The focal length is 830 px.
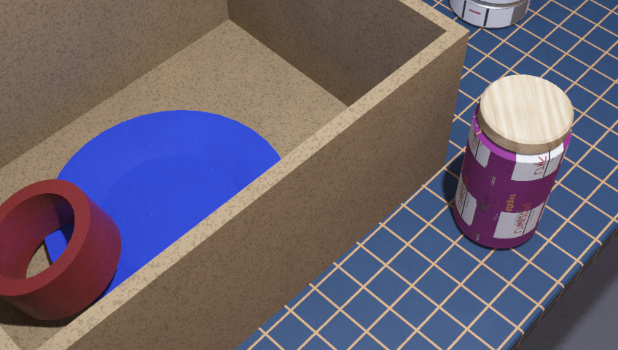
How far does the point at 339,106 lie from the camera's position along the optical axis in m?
0.806

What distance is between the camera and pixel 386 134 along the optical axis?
2.064 feet

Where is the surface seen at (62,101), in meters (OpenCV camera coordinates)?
(-0.231, -0.069, 0.775)

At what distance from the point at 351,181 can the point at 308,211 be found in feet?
0.153

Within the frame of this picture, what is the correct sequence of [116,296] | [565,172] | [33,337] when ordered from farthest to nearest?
1. [565,172]
2. [33,337]
3. [116,296]

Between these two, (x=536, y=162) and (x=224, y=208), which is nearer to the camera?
(x=224, y=208)

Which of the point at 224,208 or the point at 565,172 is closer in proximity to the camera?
the point at 224,208

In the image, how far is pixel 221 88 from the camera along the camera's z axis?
82.3cm

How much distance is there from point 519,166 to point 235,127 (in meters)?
0.280

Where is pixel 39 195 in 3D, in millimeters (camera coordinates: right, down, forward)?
(-217, 16, 667)

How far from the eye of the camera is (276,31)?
2.700ft

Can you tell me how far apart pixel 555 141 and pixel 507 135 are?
0.035m

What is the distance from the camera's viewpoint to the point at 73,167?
0.751 m

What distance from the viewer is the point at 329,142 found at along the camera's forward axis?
56.7 centimetres

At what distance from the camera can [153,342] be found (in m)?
0.552

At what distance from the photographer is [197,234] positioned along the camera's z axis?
0.524 m

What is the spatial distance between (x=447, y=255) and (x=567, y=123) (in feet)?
0.540

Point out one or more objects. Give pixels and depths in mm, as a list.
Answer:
- jar (511, 160): 609 mm
